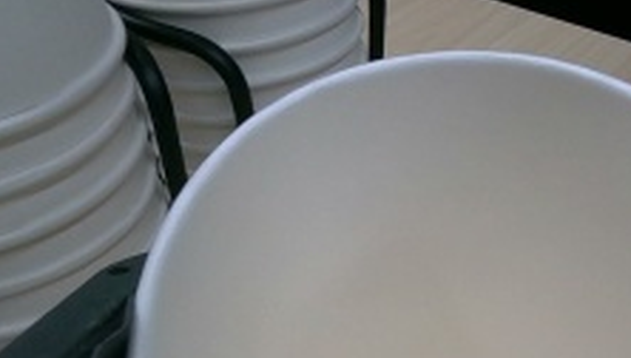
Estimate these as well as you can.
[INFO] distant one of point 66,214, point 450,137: point 66,214
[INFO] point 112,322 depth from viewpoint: 0.08 m
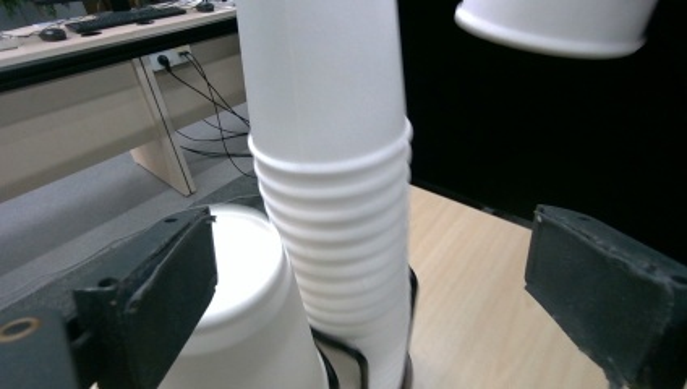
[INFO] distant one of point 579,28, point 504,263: point 504,263
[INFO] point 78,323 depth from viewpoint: 0.06 m
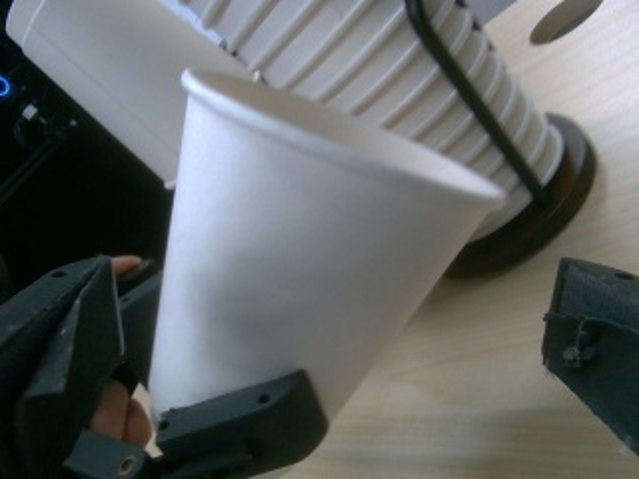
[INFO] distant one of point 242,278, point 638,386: point 242,278
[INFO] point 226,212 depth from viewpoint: 0.09 m
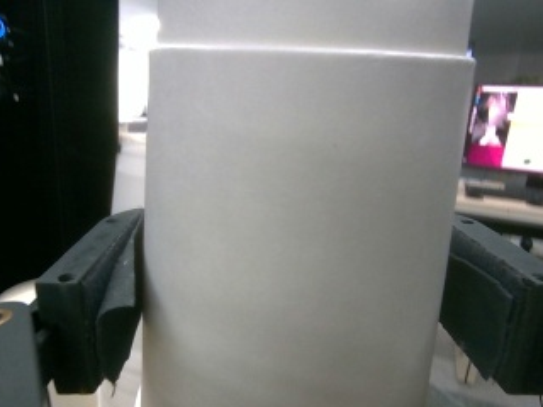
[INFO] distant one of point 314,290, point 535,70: point 535,70
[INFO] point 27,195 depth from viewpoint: 1.35 m
